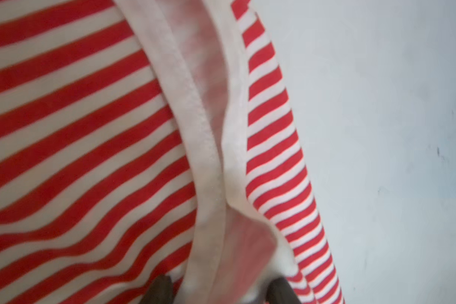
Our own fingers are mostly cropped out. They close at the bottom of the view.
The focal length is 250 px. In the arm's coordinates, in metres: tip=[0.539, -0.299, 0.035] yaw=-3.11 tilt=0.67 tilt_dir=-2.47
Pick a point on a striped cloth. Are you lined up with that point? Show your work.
Striped cloth: at (29, 194)
Going straight down, the gripper lands at: (217, 292)
Offset right in the image ≈ -0.055 m
Offset up in the image ≈ 0.041 m
Image right, in the arm's axes = (cos(yaw), sin(yaw)) = (cos(-3.11), sin(-3.11)) = (-1.000, -0.032)
Image up, in the arm's axes = (-sin(yaw), cos(yaw)) = (0.032, -1.000)
Move = offset right * image right + offset up * image up = -0.055 * (-1.000, -0.032) + 0.041 * (0.032, -1.000) = (0.056, -0.039) m
Target = tip + move = (0.539, -0.299) + (0.056, -0.039) = (0.595, -0.338) m
Length of the move = sqrt(0.056^2 + (-0.039)^2) = 0.068 m
Lined up (within 0.02 m)? 0.068 >= 0.02, so no
